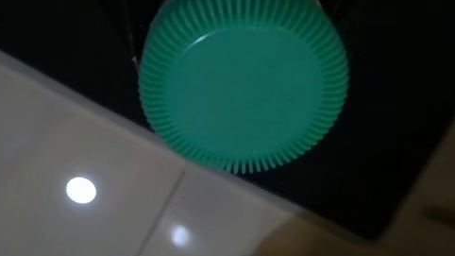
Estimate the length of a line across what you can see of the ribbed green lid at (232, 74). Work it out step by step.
Actual span: about 3.7 cm
Endpoints: (150, 122), (328, 20)
Apparent span = sqrt((328 - 150)^2 + (122 - 20)^2) = 205 px
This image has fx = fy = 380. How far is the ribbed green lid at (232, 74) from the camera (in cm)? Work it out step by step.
Depth = focal length * actual span / apparent span = 380 * 3.7 / 205 = 6.9 cm
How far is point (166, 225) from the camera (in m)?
0.650
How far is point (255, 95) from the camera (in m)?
0.066
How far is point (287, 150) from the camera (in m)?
0.072
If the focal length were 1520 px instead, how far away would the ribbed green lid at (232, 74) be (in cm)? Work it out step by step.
Depth = focal length * actual span / apparent span = 1520 * 3.7 / 205 = 27.4 cm
